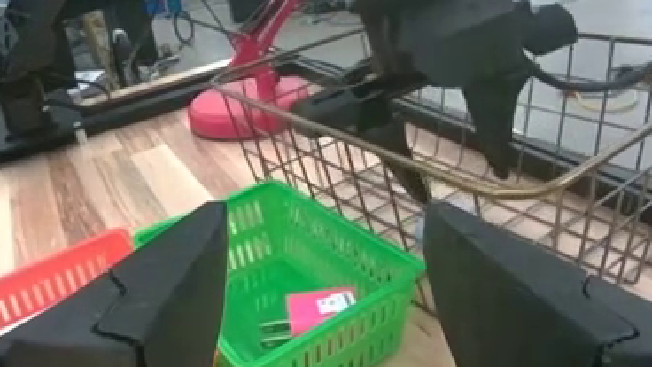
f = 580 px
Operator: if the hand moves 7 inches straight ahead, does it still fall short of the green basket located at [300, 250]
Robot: Yep
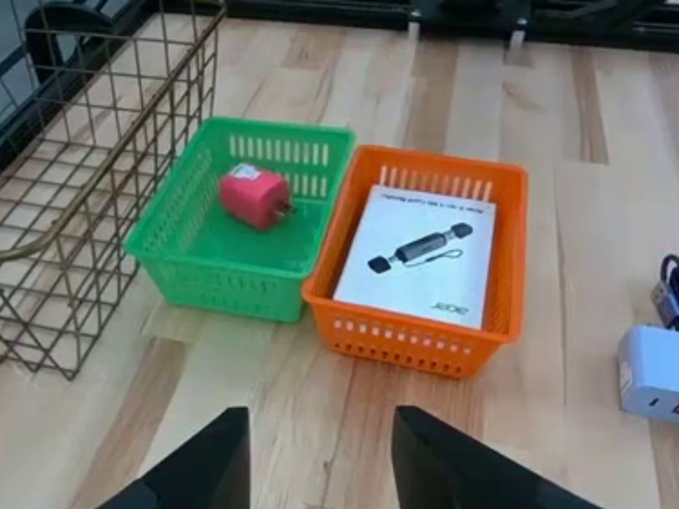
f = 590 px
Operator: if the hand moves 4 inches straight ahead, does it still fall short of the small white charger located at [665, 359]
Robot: Yep
